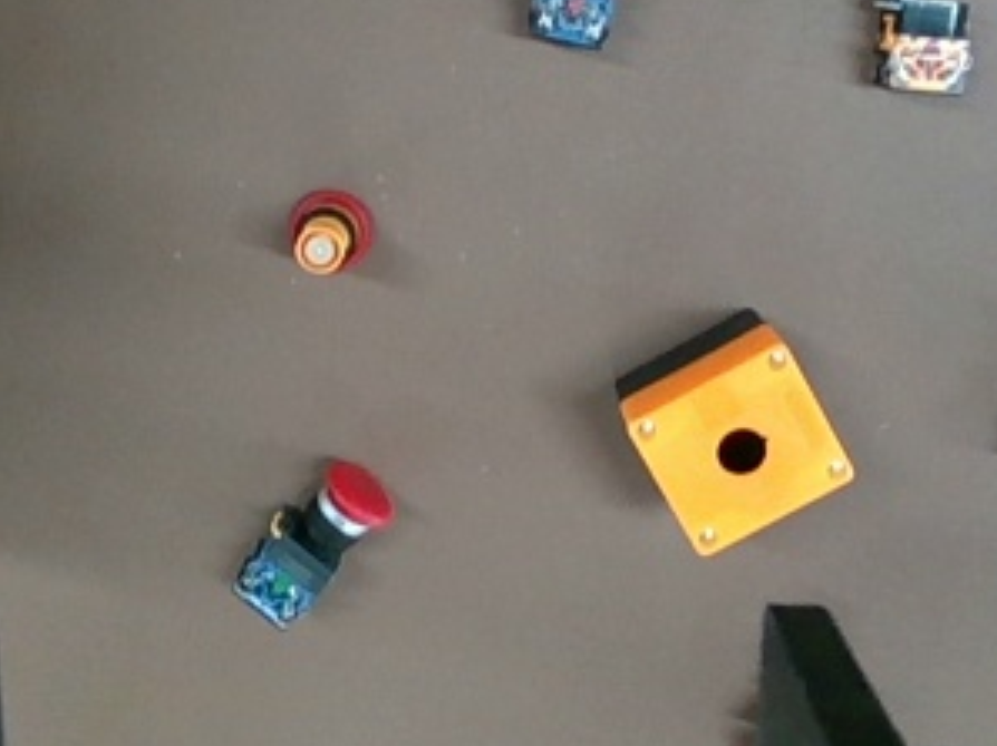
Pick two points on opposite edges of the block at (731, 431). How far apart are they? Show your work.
Actual span ≈ 7.7 cm
Endpoints: (653, 475), (809, 389)
Span in pixels = sqrt((809 - 653)^2 + (475 - 389)^2) = 178 px
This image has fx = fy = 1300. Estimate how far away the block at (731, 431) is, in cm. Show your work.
Depth = focal length * actual span / span in pixels = 1300 * 7.7 / 178 = 56.2 cm
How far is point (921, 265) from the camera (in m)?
0.618
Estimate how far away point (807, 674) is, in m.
0.131
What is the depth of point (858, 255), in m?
0.616
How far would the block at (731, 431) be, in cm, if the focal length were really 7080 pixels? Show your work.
Depth = focal length * actual span / span in pixels = 7080 * 7.7 / 178 = 306.3 cm
